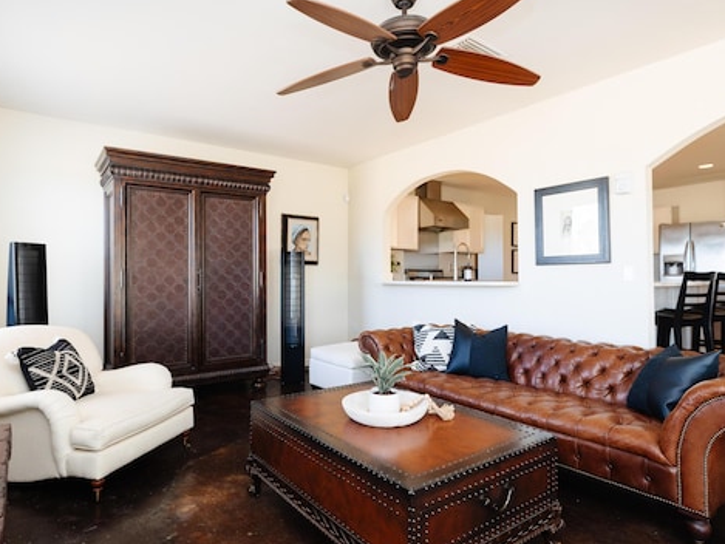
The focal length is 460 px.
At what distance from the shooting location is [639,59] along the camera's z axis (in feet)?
10.3

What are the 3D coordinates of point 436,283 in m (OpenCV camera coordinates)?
(0.78, 0.12, 4.83)

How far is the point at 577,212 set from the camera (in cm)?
365

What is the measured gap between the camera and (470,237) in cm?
717

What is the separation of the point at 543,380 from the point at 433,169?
252 cm

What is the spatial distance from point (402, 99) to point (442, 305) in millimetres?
2709

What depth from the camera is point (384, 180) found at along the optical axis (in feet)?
18.2

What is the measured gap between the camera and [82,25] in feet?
8.55

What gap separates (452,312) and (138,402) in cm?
308

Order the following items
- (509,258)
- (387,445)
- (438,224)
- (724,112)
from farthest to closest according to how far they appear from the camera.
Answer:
(509,258) > (438,224) > (724,112) > (387,445)

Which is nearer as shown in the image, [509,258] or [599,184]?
[599,184]

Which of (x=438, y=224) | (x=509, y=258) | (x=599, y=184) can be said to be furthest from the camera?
(x=509, y=258)

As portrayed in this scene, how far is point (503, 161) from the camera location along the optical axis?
422 cm

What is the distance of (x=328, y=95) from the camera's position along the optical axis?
365 cm

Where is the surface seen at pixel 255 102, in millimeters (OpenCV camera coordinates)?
(-897, -1417, 3775)

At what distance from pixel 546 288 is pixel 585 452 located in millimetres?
1749

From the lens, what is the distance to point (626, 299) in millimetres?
3364

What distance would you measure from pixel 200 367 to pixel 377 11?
334 cm

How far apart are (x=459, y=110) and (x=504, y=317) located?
6.26ft

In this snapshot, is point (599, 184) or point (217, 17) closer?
point (217, 17)

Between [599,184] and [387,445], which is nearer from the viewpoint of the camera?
[387,445]

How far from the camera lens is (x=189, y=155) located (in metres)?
4.84

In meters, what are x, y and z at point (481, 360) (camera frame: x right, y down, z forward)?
(0.90, 0.67, 3.49)
